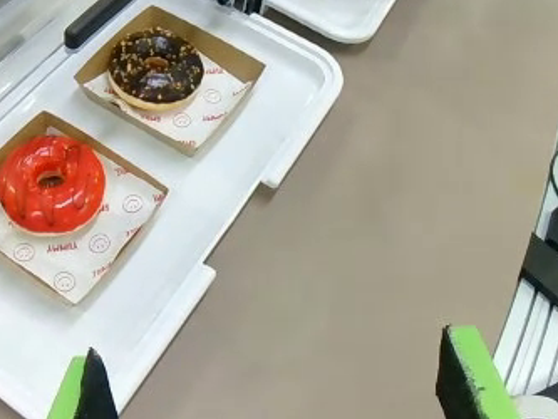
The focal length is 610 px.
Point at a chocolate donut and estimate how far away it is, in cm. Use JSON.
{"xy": [156, 67], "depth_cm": 57.6}
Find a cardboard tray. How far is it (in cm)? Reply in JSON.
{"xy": [242, 66], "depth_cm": 60.7}
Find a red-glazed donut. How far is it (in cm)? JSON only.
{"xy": [51, 180], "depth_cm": 49.7}
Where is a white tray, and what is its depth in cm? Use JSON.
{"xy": [17, 334], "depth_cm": 45.2}
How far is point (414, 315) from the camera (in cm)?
51.4
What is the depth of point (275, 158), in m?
0.549
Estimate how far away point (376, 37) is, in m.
0.691
